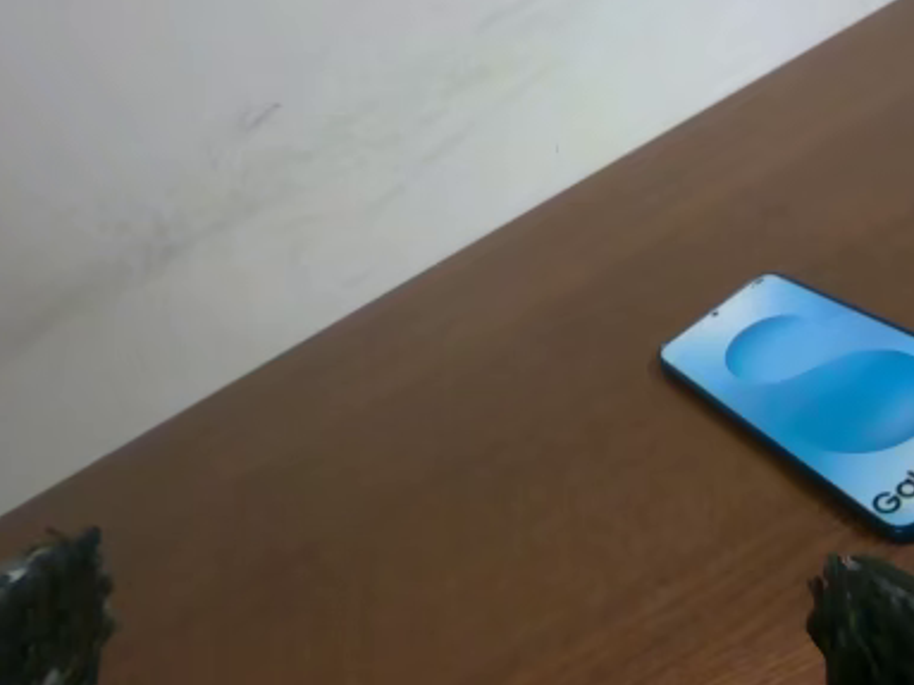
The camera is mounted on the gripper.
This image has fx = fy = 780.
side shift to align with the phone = Right 15.8 centimetres.
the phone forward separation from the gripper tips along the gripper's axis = 17.7 centimetres.
